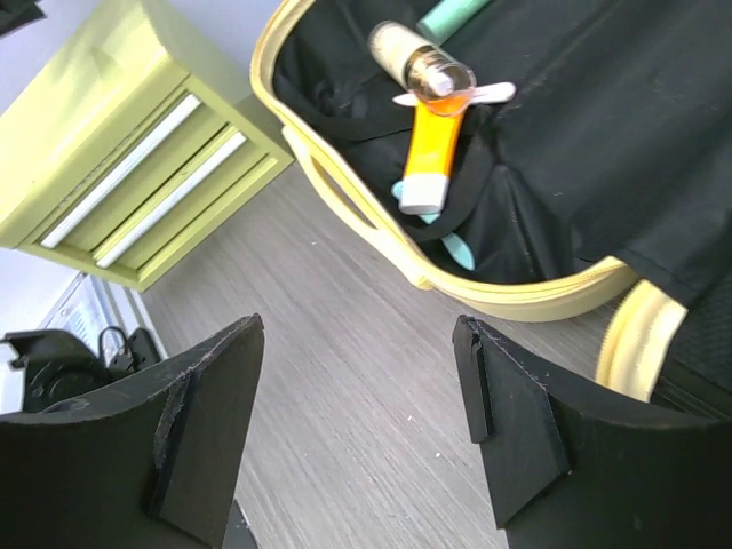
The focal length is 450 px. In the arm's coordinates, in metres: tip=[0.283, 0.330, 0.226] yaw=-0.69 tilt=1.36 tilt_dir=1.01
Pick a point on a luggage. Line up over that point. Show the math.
Luggage: at (606, 149)
Spot straight below the gripper: (510, 413)
Error right in the image ≈ 0.098 m
Error up in the image ≈ 0.172 m
Image right, in the arm's axes = (cos(yaw), sin(yaw)) = (cos(-0.69), sin(-0.69)) = (0.771, -0.637)
Image up, in the arm's axes = (-sin(yaw), cos(yaw)) = (0.637, 0.771)
Move = error right × image right + error up × image up = 0.098 × (0.771, -0.637) + 0.172 × (0.637, 0.771) = (0.185, 0.070) m
New position = tip + move = (0.283, 0.330) + (0.185, 0.070) = (0.468, 0.400) m
Length of the move = √(0.185² + 0.070²) = 0.198 m
Lined up before the move (within 0.02 m)? 0.198 ≥ 0.02, so no
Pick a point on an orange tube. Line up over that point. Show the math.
Orange tube: at (435, 143)
Spot straight below the gripper: (510, 413)
Error right in the image ≈ -0.019 m
Error up in the image ≈ 0.200 m
Image right, in the arm's axes = (cos(yaw), sin(yaw)) = (cos(-0.69), sin(-0.69)) = (0.771, -0.637)
Image up, in the arm's axes = (-sin(yaw), cos(yaw)) = (0.637, 0.771)
Move = error right × image right + error up × image up = -0.019 × (0.771, -0.637) + 0.200 × (0.637, 0.771) = (0.113, 0.166) m
New position = tip + move = (0.283, 0.330) + (0.113, 0.166) = (0.396, 0.496) m
Length of the move = √(0.113² + 0.166²) = 0.201 m
Lined up before the move (within 0.02 m)? 0.201 ≥ 0.02, so no
